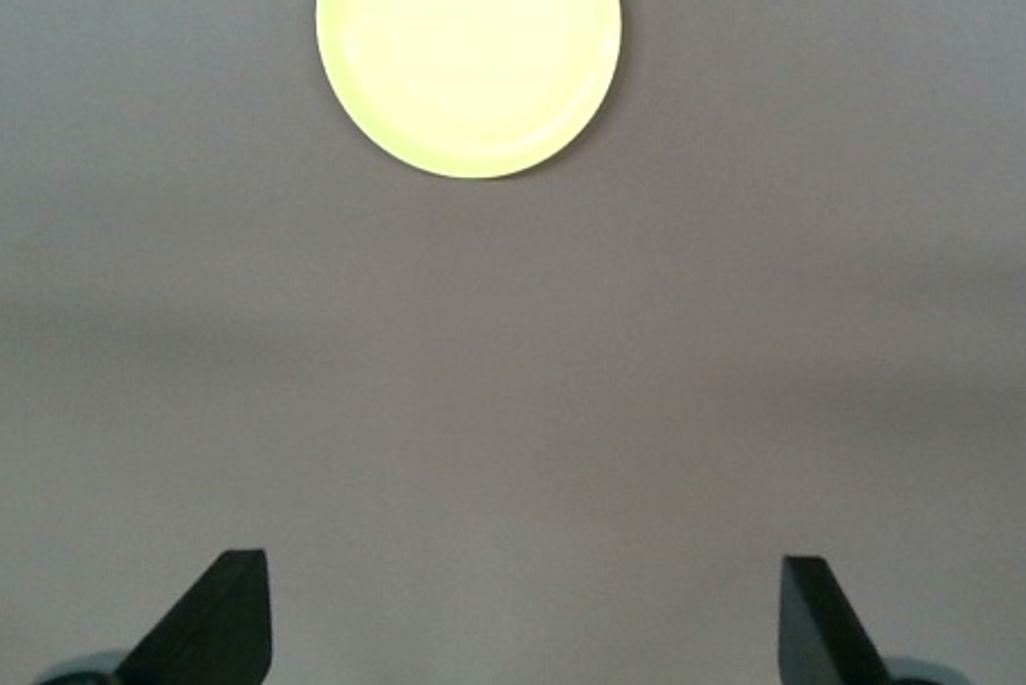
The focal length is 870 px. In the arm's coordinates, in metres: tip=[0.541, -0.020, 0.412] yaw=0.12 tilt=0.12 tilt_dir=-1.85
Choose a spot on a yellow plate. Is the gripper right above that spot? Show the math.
Yellow plate: pixel (468, 5)
Spot straight below the gripper: (597, 211)
Gap right in the picture ≈ -0.079 m
Gap up in the picture ≈ 0.130 m
Picture right, in the arm's axes = (cos(yaw), sin(yaw)) = (cos(0.12), sin(0.12)) = (0.993, 0.120)
Picture up, in the arm's axes = (-sin(yaw), cos(yaw)) = (-0.120, 0.993)
Move = gap right × picture right + gap up × picture up = -0.079 × (0.993, 0.120) + 0.130 × (-0.120, 0.993) = (-0.094, 0.120) m
Target = tip + move = (0.541, -0.020) + (-0.094, 0.120) = (0.447, 0.100) m
Length of the move = √((-0.094)² + 0.120²) = 0.152 m
Lined up (within 0.02 m)? 0.152 ≥ 0.02, so no
